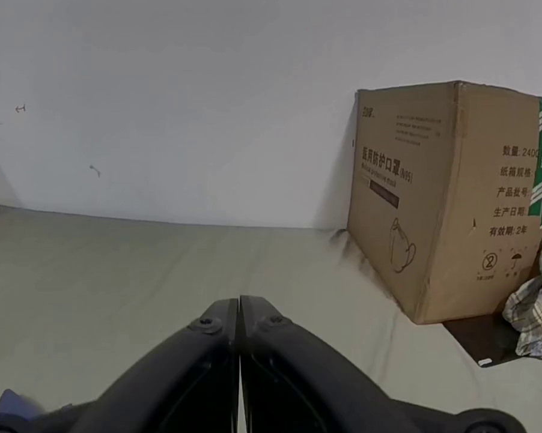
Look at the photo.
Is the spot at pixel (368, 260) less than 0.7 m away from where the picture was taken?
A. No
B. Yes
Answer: A.
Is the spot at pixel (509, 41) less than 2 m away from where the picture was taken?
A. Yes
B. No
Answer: A.
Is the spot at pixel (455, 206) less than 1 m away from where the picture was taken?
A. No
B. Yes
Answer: B.
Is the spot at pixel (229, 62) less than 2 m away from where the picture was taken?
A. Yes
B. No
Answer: A.
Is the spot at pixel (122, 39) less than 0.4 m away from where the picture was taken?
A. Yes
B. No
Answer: B.
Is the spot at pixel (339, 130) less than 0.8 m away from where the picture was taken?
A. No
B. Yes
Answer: A.
